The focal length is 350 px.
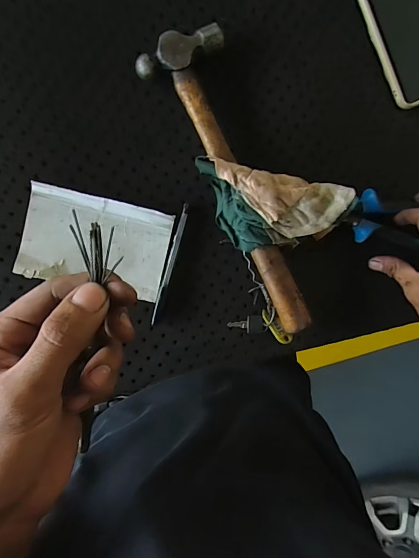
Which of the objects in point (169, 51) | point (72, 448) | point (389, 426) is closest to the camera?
point (72, 448)

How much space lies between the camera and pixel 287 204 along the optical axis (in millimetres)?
348

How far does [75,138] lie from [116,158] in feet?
0.146

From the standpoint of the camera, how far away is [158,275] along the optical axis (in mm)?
395

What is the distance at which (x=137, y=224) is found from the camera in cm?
38.8

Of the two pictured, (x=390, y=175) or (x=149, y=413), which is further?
(x=390, y=175)

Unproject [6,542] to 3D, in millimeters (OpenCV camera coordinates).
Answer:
(-109, 142, 189)

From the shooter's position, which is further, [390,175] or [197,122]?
[390,175]

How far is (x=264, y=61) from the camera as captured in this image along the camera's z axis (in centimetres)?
38.7

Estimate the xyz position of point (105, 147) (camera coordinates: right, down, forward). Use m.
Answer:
(-0.112, -0.141, 0.378)

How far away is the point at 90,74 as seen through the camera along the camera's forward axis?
0.369m

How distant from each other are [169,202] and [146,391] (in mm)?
204

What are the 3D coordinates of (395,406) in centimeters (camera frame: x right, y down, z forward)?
(78.7, 54.1, 148.9)

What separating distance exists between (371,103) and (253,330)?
302 mm

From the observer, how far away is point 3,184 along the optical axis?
1.189 ft

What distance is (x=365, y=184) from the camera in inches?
16.75

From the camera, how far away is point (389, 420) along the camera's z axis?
4.982 feet

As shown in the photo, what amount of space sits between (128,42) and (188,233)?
0.211 m

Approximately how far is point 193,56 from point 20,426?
0.364m

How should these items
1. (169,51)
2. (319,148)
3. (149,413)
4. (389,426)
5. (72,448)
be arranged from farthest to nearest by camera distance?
(389,426)
(319,148)
(169,51)
(149,413)
(72,448)

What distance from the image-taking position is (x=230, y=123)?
38.8 cm

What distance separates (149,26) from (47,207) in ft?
0.724

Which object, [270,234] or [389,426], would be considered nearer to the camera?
[270,234]
